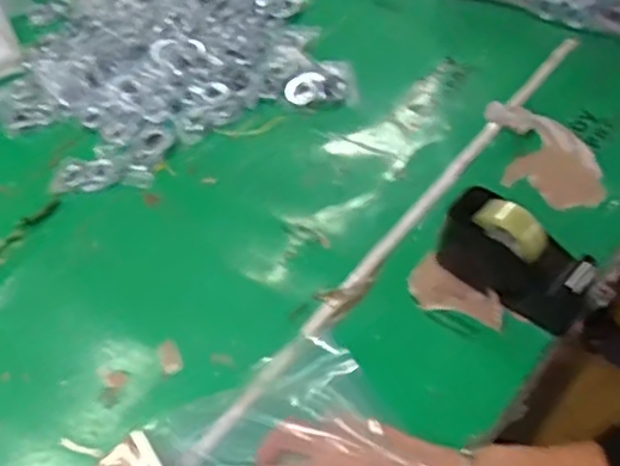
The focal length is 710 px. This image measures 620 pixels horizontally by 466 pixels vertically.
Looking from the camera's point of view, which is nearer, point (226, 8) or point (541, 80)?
point (541, 80)

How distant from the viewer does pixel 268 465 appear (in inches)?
17.76

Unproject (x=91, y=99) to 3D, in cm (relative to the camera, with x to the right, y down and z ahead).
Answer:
(-22.2, -13.5, 71.5)

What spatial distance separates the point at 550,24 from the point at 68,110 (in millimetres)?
499

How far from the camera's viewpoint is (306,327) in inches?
21.84

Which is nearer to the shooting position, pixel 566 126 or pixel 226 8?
pixel 566 126

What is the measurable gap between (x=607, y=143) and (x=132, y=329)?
44.3 cm

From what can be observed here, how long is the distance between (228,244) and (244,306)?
2.50 inches

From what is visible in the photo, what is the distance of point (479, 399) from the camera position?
512mm

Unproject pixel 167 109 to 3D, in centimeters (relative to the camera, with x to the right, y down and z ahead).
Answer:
(-14.2, -12.3, 70.5)

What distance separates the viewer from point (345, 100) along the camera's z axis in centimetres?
68.9

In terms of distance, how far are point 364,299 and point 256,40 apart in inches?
13.07

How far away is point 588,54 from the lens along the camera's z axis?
0.683 m

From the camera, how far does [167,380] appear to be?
0.544 m

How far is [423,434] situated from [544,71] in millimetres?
380

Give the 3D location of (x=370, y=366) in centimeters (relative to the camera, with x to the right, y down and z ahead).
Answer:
(4.6, 10.0, 53.6)

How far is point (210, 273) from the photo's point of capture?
1.975 feet

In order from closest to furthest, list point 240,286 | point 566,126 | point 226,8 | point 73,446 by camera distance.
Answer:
point 73,446
point 240,286
point 566,126
point 226,8

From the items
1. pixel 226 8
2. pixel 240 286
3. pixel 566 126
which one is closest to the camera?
pixel 240 286

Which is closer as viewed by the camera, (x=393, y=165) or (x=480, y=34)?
(x=393, y=165)

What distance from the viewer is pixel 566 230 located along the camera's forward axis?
592mm

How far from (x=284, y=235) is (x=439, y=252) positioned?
13.2 centimetres

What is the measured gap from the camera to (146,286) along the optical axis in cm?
59.8
